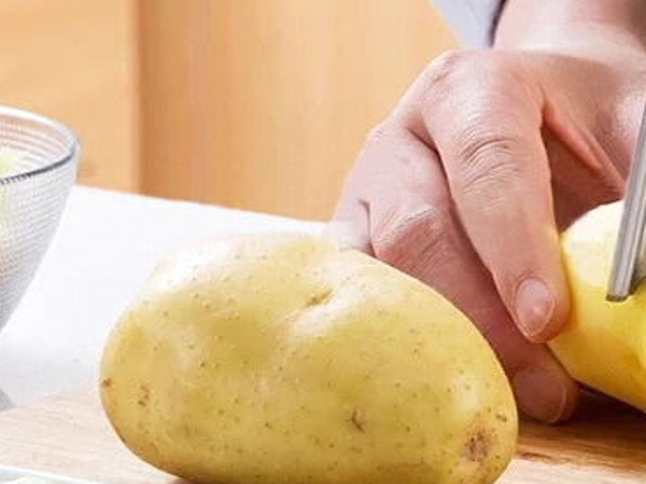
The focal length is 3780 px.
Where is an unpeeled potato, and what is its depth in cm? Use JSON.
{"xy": [307, 378], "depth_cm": 88.0}
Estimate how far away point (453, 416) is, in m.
0.877
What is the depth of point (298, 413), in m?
0.877
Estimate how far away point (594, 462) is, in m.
0.947
